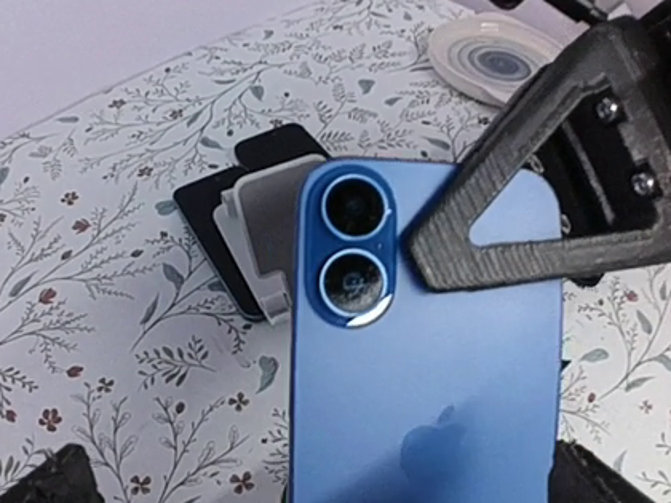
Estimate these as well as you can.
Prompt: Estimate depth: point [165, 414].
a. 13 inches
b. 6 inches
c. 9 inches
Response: a

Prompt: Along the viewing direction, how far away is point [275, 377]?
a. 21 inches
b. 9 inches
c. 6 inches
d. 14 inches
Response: d

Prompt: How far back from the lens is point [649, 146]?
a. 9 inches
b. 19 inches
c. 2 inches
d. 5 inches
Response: d

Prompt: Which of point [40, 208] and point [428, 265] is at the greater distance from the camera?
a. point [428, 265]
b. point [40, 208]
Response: b

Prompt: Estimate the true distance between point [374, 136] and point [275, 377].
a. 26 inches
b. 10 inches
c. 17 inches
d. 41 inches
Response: b

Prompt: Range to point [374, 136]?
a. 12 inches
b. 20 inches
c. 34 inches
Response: b

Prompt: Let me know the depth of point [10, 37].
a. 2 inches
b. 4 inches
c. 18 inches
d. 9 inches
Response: c

